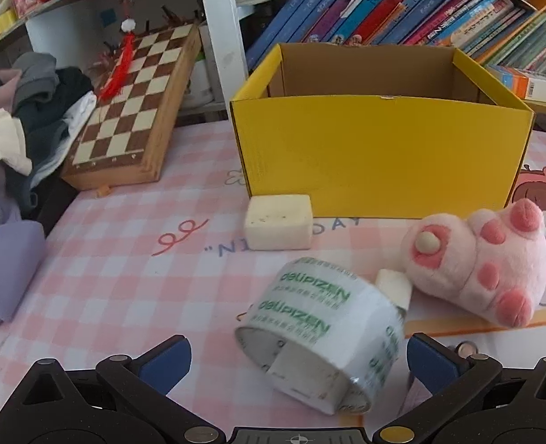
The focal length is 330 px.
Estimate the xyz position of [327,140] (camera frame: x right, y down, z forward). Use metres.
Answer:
(0.040, -0.063, 0.247)

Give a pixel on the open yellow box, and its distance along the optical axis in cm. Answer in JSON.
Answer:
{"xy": [381, 149], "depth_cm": 24.6}

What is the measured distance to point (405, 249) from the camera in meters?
0.212

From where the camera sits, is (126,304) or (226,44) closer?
(126,304)

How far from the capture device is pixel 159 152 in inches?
15.59

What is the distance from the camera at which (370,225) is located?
0.941 feet

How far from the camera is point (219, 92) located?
1.790ft

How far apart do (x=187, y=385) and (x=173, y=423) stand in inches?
6.22

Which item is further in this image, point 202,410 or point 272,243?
point 272,243

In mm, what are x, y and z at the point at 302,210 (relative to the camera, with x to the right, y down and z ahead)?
(24, -9, 271)

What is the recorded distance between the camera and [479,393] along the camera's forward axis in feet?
0.211

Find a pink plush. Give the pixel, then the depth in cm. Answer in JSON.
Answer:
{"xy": [484, 261], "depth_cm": 16.9}

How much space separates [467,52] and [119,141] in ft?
1.779

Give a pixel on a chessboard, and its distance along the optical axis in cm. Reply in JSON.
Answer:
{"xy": [130, 104], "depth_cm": 40.2}

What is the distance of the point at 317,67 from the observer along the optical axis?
15.79 inches

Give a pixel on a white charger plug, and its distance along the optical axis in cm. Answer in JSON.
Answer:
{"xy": [394, 285], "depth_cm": 20.6}

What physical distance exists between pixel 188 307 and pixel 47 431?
202 mm

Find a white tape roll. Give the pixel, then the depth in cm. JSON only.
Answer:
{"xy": [322, 337], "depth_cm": 13.0}

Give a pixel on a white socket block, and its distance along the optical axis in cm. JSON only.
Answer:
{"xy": [279, 221], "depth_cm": 26.5}

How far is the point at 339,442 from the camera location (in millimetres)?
53

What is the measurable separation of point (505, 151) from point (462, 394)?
232mm

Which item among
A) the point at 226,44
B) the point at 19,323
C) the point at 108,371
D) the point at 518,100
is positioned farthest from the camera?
the point at 226,44

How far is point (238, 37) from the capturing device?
1.349 feet
